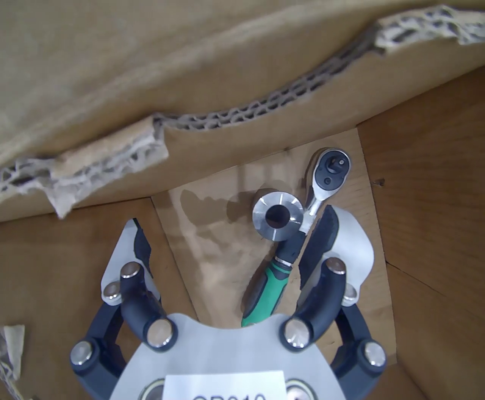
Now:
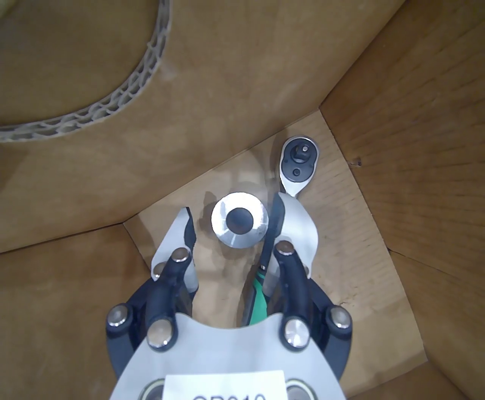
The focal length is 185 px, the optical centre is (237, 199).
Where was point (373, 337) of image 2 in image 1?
hidden
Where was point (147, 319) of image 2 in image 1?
on the gripper
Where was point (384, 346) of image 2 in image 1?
hidden
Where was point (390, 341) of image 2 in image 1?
hidden
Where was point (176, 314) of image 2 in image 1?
on the gripper
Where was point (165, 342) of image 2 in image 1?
on the gripper
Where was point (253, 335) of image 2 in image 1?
on the gripper
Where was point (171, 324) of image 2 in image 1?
on the gripper
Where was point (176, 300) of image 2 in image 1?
on the gripper
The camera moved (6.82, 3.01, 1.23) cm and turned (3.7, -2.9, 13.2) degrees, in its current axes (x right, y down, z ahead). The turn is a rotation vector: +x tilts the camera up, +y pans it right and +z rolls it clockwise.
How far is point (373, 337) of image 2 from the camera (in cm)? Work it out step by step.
Same point in image 1: hidden, so can't triangulate
Depth by eye ≈ 18.3 cm
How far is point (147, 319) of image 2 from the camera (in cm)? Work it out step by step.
Same point in image 1: it moves with the camera, so can't triangulate
Depth by eye ≈ 6.8 cm
